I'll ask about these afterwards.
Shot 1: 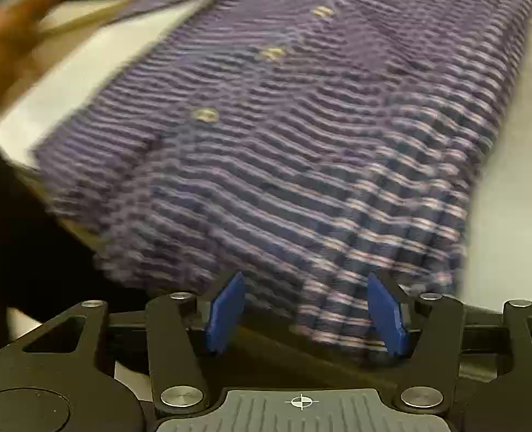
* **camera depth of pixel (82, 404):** 6 centimetres
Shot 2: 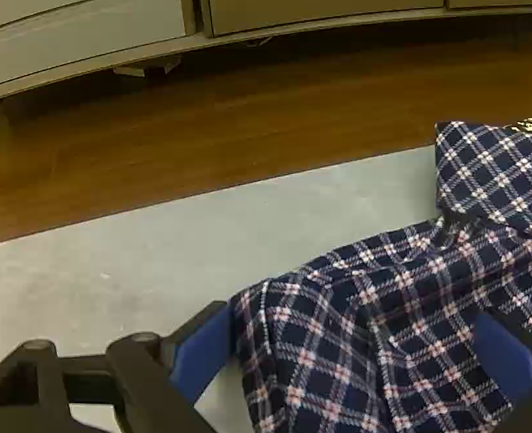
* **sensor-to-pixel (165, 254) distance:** 20 centimetres
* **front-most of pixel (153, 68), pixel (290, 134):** pixel (290, 134)
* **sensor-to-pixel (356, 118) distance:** 105 centimetres
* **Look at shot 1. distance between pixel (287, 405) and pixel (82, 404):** 3 centimetres
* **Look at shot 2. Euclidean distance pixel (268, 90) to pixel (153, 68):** 35 centimetres
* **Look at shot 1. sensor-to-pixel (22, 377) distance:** 6 centimetres
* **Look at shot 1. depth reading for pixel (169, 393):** 6 centimetres
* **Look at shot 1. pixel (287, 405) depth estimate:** 6 centimetres
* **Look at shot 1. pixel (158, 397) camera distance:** 6 centimetres
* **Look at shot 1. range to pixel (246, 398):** 6 centimetres
